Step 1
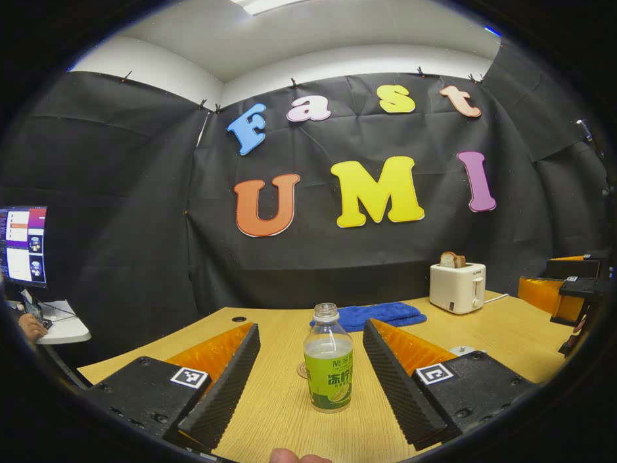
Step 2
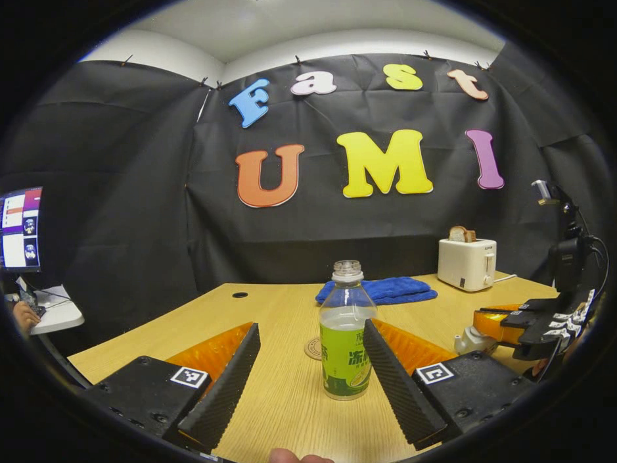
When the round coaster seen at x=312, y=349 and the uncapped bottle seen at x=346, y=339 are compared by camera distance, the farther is the round coaster.
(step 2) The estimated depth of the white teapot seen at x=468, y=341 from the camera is 17.6 cm.
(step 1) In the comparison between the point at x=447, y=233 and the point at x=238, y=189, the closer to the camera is the point at x=447, y=233.
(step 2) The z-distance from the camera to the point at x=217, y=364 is 7.9 cm.
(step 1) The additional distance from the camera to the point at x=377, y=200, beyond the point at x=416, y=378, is 66.7 cm.
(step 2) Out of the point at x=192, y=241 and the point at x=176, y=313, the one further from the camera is the point at x=192, y=241.
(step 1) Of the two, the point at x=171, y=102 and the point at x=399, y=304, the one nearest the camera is the point at x=399, y=304.
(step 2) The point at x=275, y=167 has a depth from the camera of 76.4 cm.
